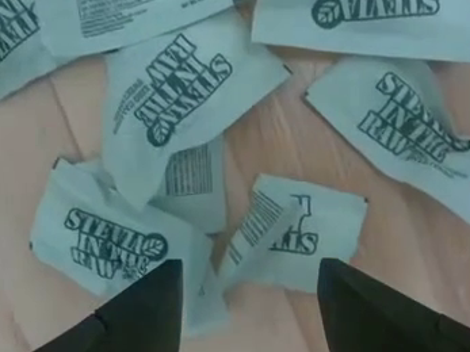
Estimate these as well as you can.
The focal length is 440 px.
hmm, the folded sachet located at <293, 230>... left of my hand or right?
Right, no doubt.
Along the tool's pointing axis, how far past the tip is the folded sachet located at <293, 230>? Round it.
About 0.03 metres, forward only.
